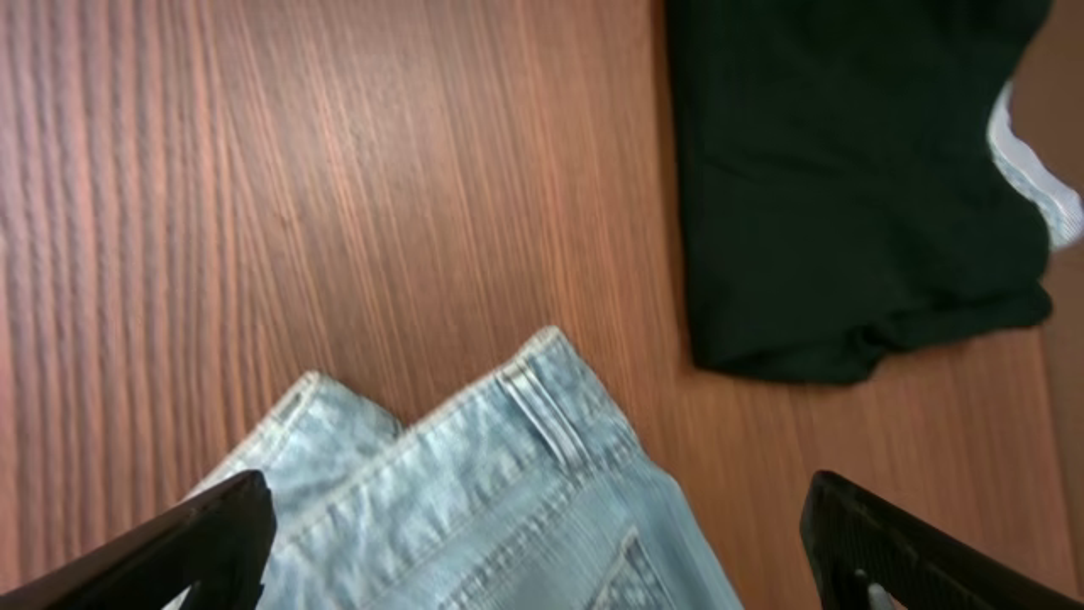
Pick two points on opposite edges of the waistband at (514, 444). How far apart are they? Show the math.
Actual size ≈ 11.2 cm
Edges: (361, 560), (598, 382)
Apparent size = sqrt((598 - 361)^2 + (560 - 382)^2) = 296 px
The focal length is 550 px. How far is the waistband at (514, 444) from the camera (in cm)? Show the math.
Distance = focal length * actual size / apparent size = 550 * 11.2 / 296 = 20.8 cm
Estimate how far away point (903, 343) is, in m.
0.30
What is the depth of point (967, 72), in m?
0.34
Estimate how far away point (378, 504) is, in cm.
18.8
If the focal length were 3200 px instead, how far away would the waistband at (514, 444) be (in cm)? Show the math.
Distance = focal length * actual size / apparent size = 3200 * 11.2 / 296 = 121.1 cm
